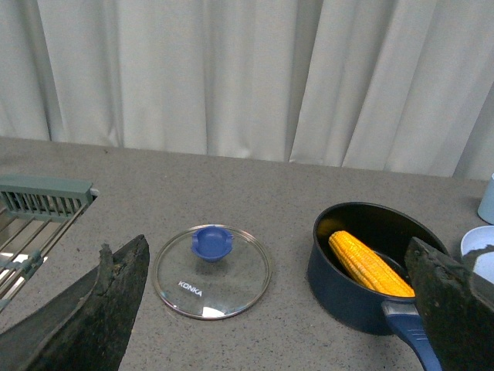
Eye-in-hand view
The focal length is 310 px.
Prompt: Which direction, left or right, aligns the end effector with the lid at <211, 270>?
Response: My answer: left.

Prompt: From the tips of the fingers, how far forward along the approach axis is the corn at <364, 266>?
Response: Approximately 21.0 cm.

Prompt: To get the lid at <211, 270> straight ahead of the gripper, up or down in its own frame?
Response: Shift down.

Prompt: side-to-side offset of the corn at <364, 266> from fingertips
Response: Approximately 14.0 cm right.

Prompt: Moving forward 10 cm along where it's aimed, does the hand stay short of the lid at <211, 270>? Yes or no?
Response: yes

